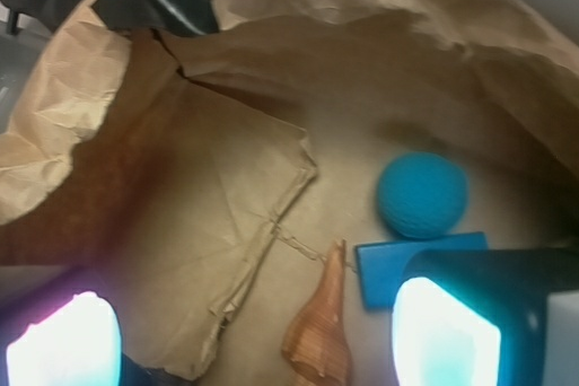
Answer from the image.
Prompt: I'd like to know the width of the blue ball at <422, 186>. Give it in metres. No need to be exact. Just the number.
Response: 0.04

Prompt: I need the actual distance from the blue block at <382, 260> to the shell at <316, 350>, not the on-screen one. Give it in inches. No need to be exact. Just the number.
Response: 2

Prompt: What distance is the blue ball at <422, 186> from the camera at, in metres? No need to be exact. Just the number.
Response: 0.17

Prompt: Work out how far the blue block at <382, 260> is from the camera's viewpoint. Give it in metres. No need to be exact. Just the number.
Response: 0.17

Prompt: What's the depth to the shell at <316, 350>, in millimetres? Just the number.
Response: 161

